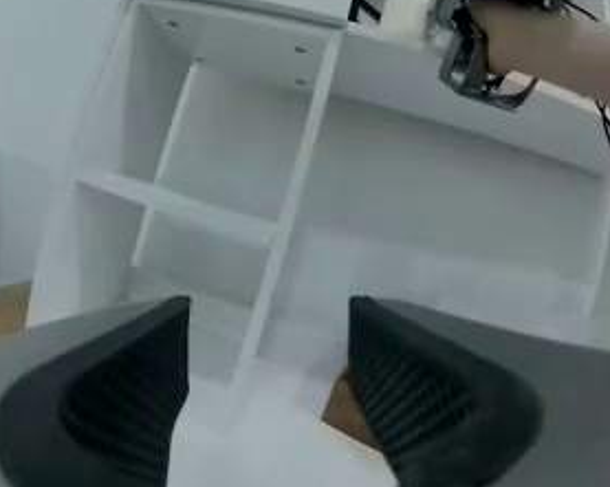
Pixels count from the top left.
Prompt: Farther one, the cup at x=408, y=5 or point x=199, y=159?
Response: point x=199, y=159

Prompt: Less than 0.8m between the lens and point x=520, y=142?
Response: yes

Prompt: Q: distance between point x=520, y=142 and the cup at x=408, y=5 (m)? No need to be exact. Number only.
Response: 0.37

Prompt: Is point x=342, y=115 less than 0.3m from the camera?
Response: no

